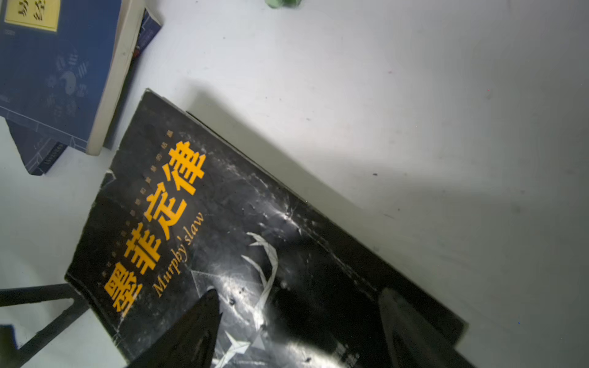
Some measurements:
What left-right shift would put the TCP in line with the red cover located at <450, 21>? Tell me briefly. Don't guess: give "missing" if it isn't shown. missing
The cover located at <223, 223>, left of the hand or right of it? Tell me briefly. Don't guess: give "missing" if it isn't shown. Left, no doubt.
